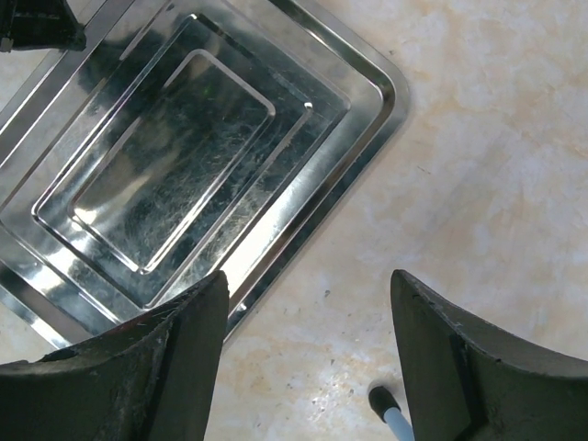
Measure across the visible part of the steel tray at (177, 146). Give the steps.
True size: about 26.5 cm
Edges: (45, 59), (289, 258)
Size in pixels = sqrt((289 - 45)^2 + (258 - 59)^2) = 315 px
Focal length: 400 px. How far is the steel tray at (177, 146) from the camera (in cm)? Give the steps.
Distance = focal length * true size / size in pixels = 400 * 26.5 / 315 = 33.7 cm
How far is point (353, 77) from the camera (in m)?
0.33
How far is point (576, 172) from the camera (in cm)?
32.5
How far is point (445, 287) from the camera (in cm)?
32.7
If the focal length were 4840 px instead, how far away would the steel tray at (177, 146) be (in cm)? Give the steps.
Distance = focal length * true size / size in pixels = 4840 * 26.5 / 315 = 407.2 cm
